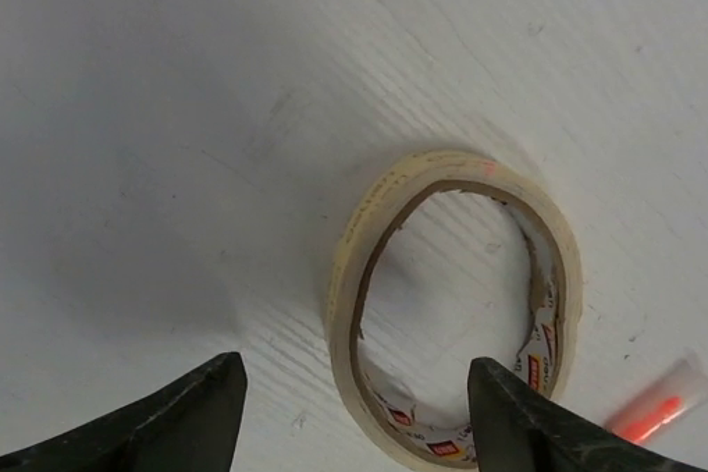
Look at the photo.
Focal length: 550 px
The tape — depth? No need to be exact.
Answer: 174mm.
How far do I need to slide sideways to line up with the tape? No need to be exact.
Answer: Right: 9mm.
